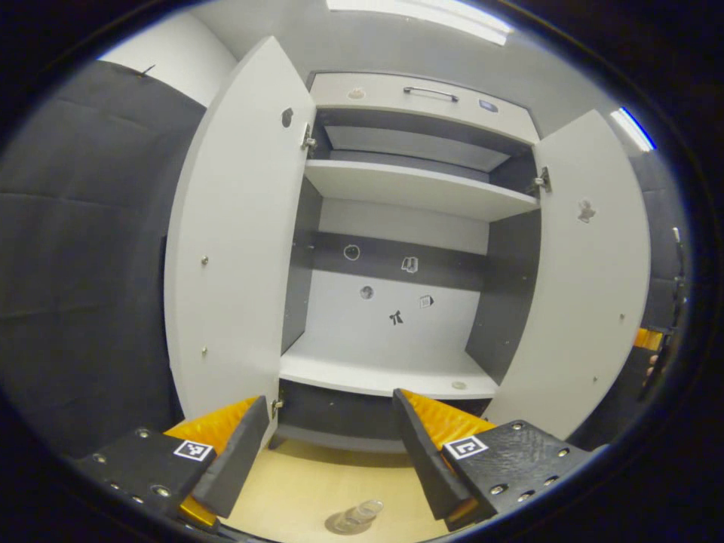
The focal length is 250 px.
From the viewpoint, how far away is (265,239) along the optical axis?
30.9 cm

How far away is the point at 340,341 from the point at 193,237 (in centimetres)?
56.8

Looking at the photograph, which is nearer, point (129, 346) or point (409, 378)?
point (409, 378)

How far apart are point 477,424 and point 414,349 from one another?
1.996ft

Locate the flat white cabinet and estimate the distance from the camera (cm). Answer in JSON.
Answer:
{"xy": [403, 196], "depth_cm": 56.2}

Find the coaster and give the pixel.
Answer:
(339, 524)

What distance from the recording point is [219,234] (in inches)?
7.95

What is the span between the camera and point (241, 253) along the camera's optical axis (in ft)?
0.826

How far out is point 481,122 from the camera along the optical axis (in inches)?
14.47

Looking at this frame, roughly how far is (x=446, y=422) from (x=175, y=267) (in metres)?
0.219

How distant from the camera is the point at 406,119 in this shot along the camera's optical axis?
1.378ft

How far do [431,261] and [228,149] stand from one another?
0.601 meters

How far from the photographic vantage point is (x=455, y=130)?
1.388 ft

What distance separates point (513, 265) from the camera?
0.498 m

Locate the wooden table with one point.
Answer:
(313, 490)

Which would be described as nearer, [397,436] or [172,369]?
[172,369]

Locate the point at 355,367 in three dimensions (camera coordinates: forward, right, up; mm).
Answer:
(507, -9, -247)

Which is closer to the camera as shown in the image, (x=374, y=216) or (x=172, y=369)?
(x=172, y=369)

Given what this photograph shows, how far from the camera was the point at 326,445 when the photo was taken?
42.1cm

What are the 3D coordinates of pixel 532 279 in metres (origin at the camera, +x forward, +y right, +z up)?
(0.404, 0.354, -0.016)
